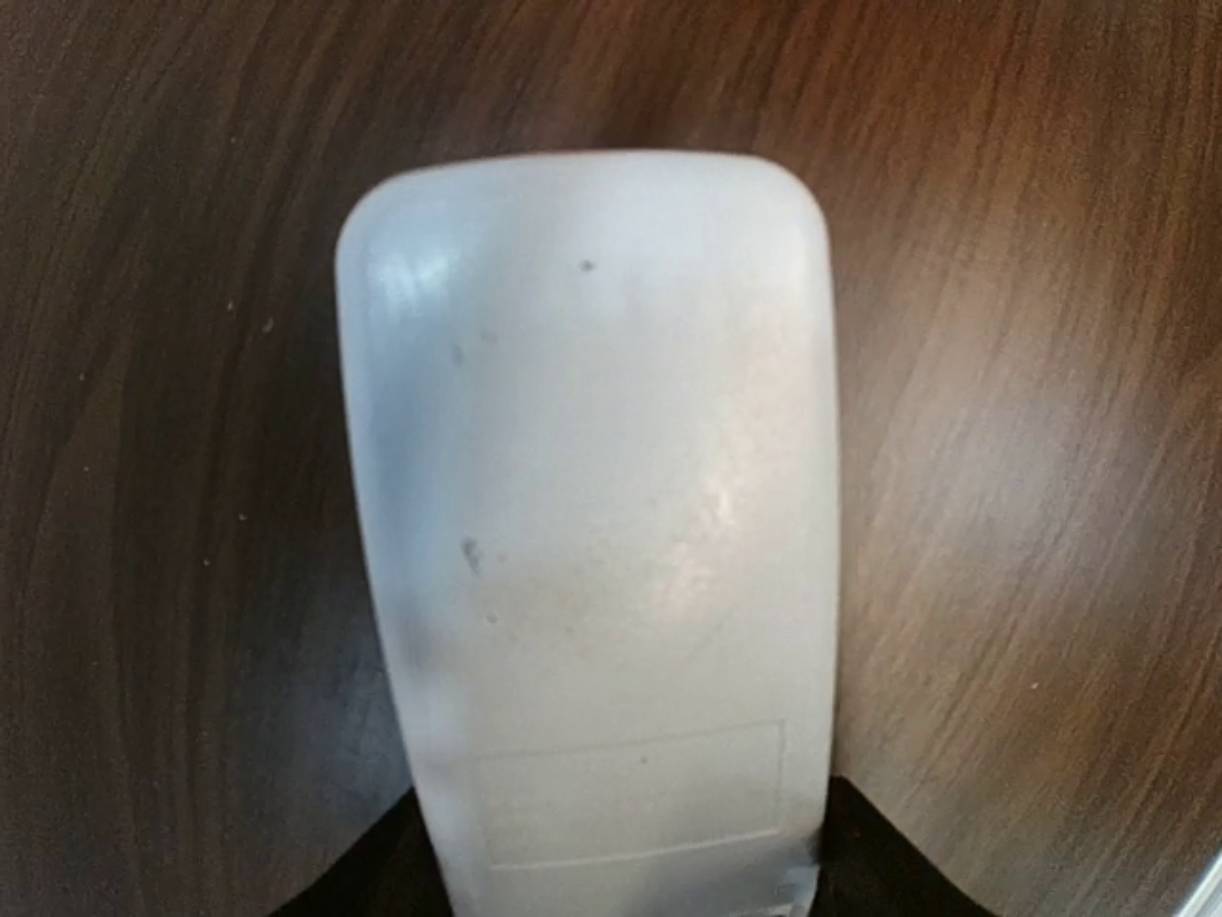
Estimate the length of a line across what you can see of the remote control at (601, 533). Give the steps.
Actual span ≈ 5.1 cm
Endpoints: (361, 533), (839, 533)
Apparent span = 839 - 361 = 478 px
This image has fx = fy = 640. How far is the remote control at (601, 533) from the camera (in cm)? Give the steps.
Depth = focal length * actual span / apparent span = 640 * 5.1 / 478 = 6.8 cm
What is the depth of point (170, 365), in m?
0.086
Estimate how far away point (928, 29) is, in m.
0.079
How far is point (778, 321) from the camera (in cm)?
6.2
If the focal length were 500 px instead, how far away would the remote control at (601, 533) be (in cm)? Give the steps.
Depth = focal length * actual span / apparent span = 500 * 5.1 / 478 = 5.3 cm
